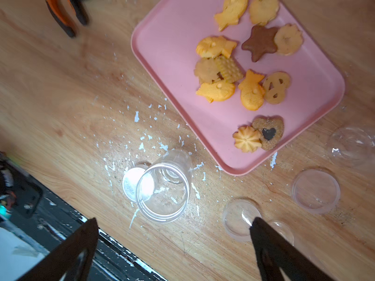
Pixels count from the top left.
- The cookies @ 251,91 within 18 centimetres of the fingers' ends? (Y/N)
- N
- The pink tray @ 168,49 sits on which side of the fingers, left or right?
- left
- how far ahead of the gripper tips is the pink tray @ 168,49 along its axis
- roughly 259 millimetres
